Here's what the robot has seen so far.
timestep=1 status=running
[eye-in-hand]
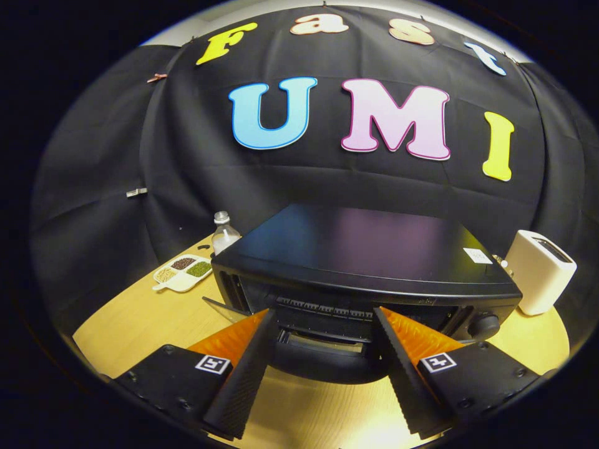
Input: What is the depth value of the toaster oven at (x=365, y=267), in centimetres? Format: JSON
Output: {"estimate_cm": 17.5}
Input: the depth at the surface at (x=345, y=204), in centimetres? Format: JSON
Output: {"estimate_cm": 65.4}
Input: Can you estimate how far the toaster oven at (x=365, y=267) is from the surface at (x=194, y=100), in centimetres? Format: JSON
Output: {"estimate_cm": 94.5}
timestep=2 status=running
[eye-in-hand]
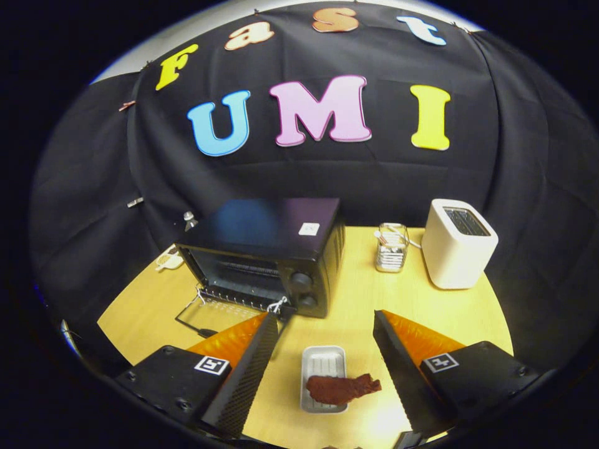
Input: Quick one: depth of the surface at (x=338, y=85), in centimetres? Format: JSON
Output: {"estimate_cm": 55.9}
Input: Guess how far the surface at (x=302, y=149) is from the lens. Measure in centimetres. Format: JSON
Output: {"estimate_cm": 72.9}
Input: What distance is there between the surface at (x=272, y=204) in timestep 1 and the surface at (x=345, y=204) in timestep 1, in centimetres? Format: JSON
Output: {"estimate_cm": 25.8}
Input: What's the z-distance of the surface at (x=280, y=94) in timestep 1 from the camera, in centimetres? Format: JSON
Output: {"estimate_cm": 57.1}
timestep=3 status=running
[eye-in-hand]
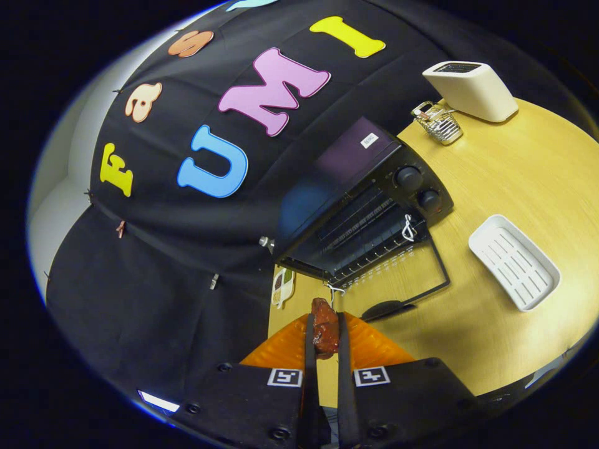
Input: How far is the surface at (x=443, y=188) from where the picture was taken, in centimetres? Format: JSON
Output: {"estimate_cm": 25.5}
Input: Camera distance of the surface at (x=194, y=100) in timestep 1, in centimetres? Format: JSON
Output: {"estimate_cm": 61.7}
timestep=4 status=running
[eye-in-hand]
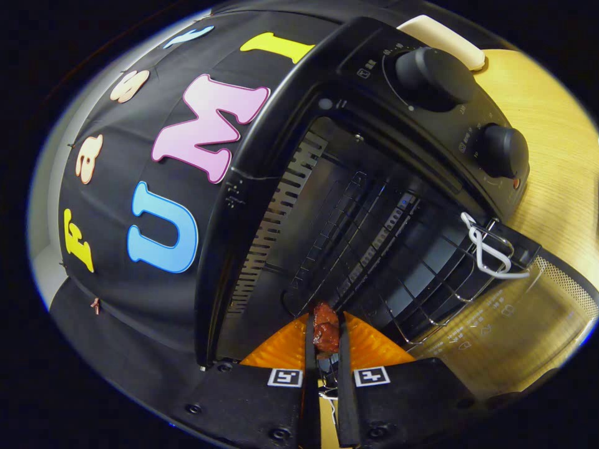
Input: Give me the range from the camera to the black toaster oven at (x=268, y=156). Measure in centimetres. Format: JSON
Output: {"estimate_cm": 6.7}
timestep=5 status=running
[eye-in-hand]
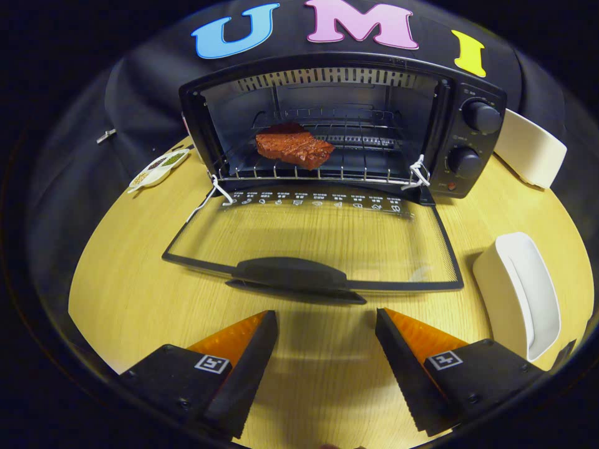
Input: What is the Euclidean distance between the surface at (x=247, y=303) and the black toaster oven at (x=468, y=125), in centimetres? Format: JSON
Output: {"estimate_cm": 28.6}
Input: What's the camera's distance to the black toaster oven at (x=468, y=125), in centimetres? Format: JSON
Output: {"estimate_cm": 11.7}
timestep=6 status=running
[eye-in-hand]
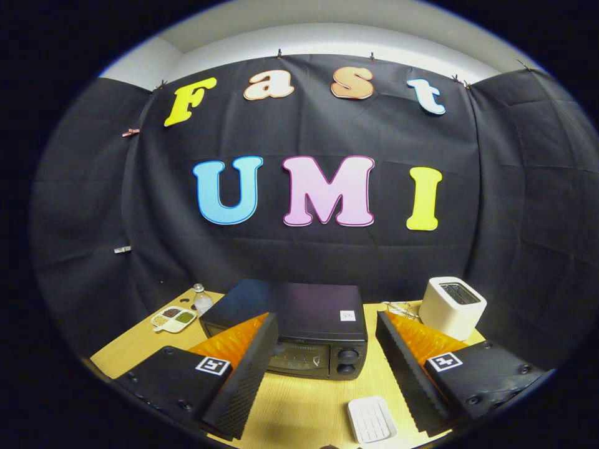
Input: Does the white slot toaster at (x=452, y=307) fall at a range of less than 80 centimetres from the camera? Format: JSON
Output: {"estimate": true}
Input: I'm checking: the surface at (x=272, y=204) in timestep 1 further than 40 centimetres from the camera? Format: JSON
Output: {"estimate": true}
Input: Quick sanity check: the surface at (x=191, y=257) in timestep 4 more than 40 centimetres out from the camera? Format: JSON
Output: {"estimate": true}
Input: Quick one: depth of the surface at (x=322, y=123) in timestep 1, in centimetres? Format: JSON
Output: {"estimate_cm": 58.5}
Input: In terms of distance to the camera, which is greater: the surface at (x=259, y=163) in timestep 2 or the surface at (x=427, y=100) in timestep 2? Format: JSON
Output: {"estimate": "surface at (x=259, y=163) in timestep 2"}
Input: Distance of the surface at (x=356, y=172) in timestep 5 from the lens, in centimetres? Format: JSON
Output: {"estimate_cm": 21.5}
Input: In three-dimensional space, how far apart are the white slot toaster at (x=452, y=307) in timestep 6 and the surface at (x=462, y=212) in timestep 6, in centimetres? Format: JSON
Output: {"estimate_cm": 61.8}
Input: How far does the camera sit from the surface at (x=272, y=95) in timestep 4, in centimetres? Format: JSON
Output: {"estimate_cm": 5.8}
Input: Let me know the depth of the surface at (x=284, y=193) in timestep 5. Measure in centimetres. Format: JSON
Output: {"estimate_cm": 25.4}
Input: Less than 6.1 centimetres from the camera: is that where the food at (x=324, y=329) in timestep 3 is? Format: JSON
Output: {"estimate": false}
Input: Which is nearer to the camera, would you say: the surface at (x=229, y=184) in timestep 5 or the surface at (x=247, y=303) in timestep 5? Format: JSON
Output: {"estimate": "surface at (x=247, y=303) in timestep 5"}
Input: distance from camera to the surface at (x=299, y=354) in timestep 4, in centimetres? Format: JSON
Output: {"estimate_cm": 8.2}
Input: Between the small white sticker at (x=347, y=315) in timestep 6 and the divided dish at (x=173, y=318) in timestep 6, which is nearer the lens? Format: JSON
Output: {"estimate": "small white sticker"}
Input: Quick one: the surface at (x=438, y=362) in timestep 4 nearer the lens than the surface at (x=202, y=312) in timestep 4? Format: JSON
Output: {"estimate": true}
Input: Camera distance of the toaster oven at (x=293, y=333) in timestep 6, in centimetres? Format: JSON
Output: {"estimate_cm": 30.7}
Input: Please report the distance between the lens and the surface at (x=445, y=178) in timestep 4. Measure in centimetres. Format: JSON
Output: {"estimate_cm": 8.3}
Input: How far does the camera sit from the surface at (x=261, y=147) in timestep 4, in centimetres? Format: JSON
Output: {"estimate_cm": 6.5}
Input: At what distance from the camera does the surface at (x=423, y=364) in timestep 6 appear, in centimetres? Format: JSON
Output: {"estimate_cm": 5.8}
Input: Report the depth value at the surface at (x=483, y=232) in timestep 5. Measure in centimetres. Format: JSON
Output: {"estimate_cm": 17.5}
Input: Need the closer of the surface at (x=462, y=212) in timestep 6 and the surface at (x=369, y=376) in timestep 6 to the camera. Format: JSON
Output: {"estimate": "surface at (x=369, y=376) in timestep 6"}
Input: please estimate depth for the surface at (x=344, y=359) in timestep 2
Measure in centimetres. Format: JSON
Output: {"estimate_cm": 24.9}
